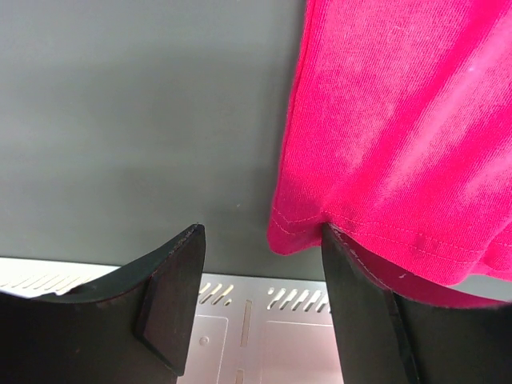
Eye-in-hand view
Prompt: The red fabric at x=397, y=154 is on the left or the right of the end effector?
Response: right

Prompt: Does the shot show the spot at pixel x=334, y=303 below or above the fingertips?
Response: below

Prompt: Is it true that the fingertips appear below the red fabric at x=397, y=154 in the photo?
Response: yes

